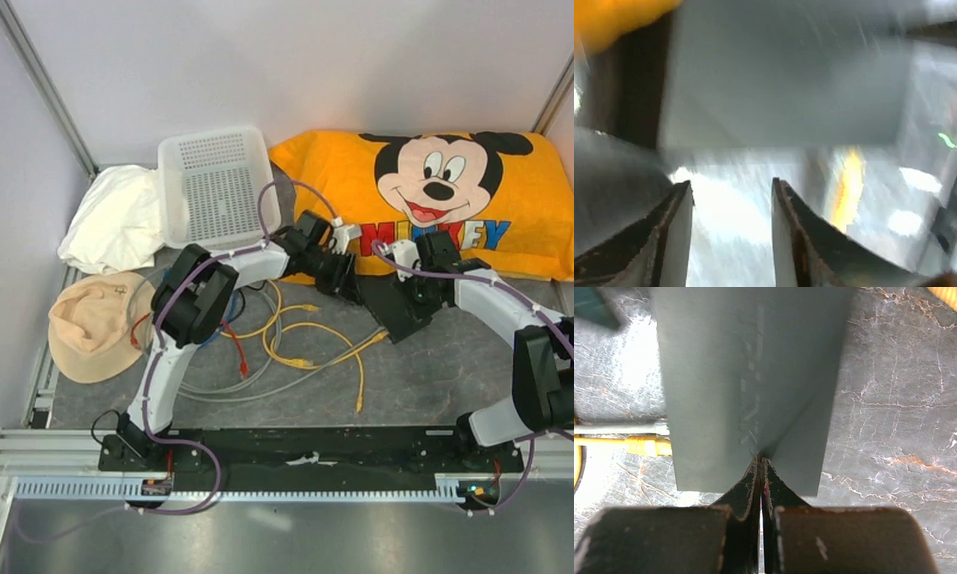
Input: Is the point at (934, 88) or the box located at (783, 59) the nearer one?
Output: the box located at (783, 59)
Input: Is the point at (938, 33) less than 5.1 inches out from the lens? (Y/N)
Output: N
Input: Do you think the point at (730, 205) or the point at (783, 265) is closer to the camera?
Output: the point at (783, 265)
